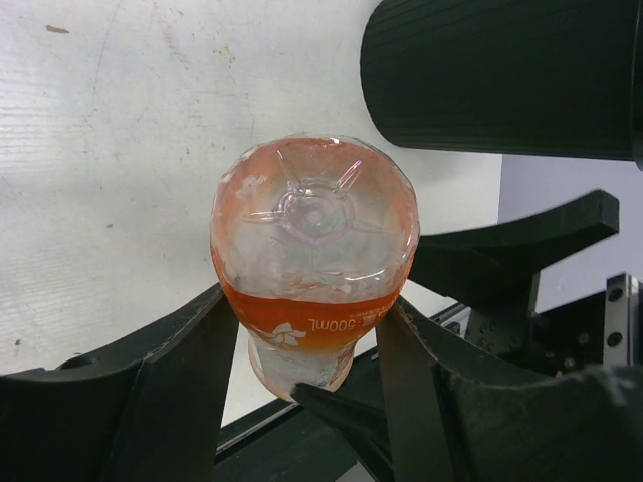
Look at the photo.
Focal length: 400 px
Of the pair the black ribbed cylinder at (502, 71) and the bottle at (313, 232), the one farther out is the black ribbed cylinder.
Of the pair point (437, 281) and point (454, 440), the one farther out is point (437, 281).
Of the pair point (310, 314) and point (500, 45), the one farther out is point (500, 45).
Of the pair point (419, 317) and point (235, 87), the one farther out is point (235, 87).
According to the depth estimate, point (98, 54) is 268 millimeters from the camera.
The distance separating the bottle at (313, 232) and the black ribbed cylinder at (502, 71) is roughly 302 millimeters.
